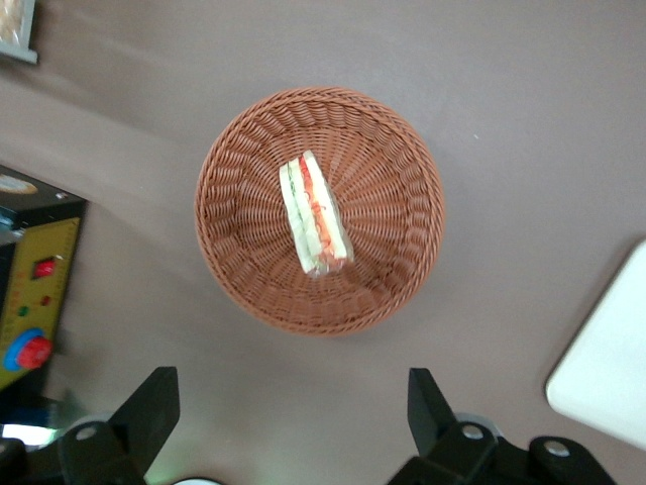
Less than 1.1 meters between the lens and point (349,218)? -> Yep
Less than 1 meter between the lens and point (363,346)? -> Yep
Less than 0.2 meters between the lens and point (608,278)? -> Nope
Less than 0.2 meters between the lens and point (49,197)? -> Nope
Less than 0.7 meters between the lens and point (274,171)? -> Yep
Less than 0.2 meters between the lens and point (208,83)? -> Nope
